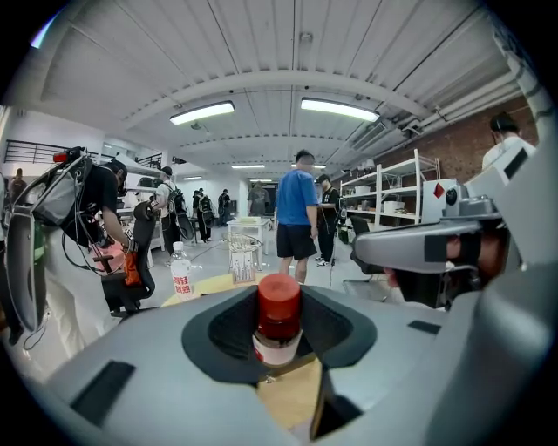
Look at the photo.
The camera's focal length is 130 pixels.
> Guess how far the spot at x=229, y=153 is from the lens.
4.18 meters.
> Say the depth of the spot at x=213, y=283.
0.51 meters.
> At what distance from the camera does the spot at x=327, y=133 appear?
2.83 meters.
> Measure the straight-line distance from the spot at x=302, y=143 to the spot at x=255, y=118.
1.65 meters.
